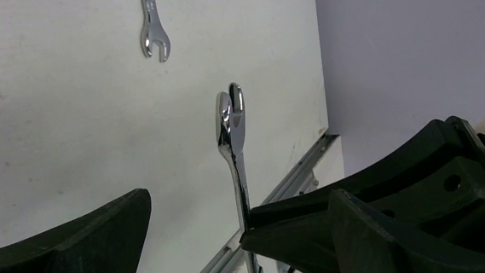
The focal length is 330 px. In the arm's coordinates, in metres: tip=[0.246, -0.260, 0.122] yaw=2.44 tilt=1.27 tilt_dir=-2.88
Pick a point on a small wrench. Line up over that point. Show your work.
Small wrench: at (230, 104)
Going straight down, the gripper lands at: (67, 188)
Error right in the picture ≈ -0.011 m (measured in the arm's xy plane; from this camera angle, the point appears right of the landing spot)
Error up in the picture ≈ 0.039 m
Picture right, in the arm's axes = (cos(yaw), sin(yaw)) = (cos(2.44), sin(2.44)) = (-0.764, 0.645)
Picture up, in the arm's axes = (-sin(yaw), cos(yaw)) = (-0.645, -0.764)
Move = error right · picture right + error up · picture up = -0.011 · (-0.764, 0.645) + 0.039 · (-0.645, -0.764) = (-0.017, -0.037) m
Target = tip + move = (0.246, -0.260) + (-0.017, -0.037) = (0.229, -0.297) m
Length of the move = √((-0.017)² + (-0.037)²) = 0.041 m
Lined up already (within 0.02 m)? 0.041 ≥ 0.02, so no
